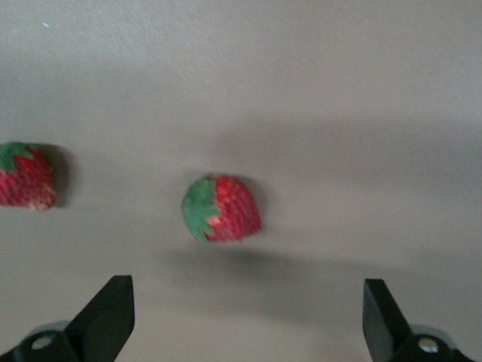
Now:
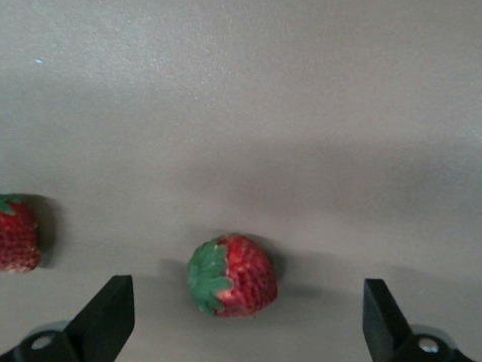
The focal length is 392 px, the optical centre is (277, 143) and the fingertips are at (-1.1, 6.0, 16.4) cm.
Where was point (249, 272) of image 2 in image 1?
[234, 203]
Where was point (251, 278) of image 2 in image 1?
[236, 208]
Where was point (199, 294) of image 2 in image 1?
[192, 221]
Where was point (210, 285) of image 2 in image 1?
[201, 213]
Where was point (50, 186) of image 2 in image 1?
[62, 136]
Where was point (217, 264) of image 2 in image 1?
[207, 196]
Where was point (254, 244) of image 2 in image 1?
[240, 182]
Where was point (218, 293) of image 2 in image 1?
[208, 219]
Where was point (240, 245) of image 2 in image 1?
[227, 181]
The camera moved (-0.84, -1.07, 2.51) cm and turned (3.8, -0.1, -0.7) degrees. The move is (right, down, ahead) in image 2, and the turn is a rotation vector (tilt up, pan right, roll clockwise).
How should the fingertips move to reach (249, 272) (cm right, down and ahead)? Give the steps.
Match in image 1: (234, 203)
Lens distortion: small
Without the rotation = (234, 203) rotated by (-3.8, 0.1, 0.7) degrees = (233, 229)
Shift in y = 229 − 272 = -43 px
Pixels from centre = 229 − 143 = 86 px
Depth = (focal length × move down − pixels from centre × move ahead) ÷ shift = (392 × (-1.07) − 86 × 2.51) ÷ (-43) = (-419.44 − 215.86) ÷ (-43) = -635.3 ÷ (-43) = 14.8 cm
Right of the camera = (x − centre x) × depth ÷ focal length = (249 − 277) × 14.8 ÷ 392 = -1.1 cm
Down from the camera = (y − centre y) × depth ÷ focal length = (272 − 143) × 14.8 ÷ 392 = 4.9 cm
Offset = (right, down, depth) − fingertips = (-1.1, 4.9, 14.8) − (-1.1, 6.0, 16.4) = (0.0, -1.1, -1.6) cm
Would the fingertips close on that exact spot? maybe
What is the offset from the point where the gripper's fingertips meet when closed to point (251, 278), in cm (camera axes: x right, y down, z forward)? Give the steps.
Match in image 1: (236, 208)
Lens distortion: small
Without the rotation = (236, 208) rotated by (-3.8, 0.1, 0.7) degrees = (235, 235)
Shift in y = 235 − 278 = -43 px
Pixels from centre = 235 − 143 = 92 px
Depth = (focal length × move down − pixels from centre × move ahead) ÷ shift = (392 × (-1.07) − 92 × 2.51) ÷ (-43) = (-419.44 − 230.92) ÷ (-43) = -650.36 ÷ (-43) = 15.1 cm
Right of the camera = (x − centre x) × depth ÷ focal length = (251 − 277) × 15.1 ÷ 392 = -1.0 cm
Down from the camera = (y − centre y) × depth ÷ focal length = (278 − 143) × 15.1 ÷ 392 = 5.2 cm
Offset = (right, down, depth) − fingertips = (-1.0, 5.2, 15.1) − (-1.1, 6.0, 16.4) = (0.1, -0.8, -1.3) cm
Would the fingertips close on that exact spot? yes
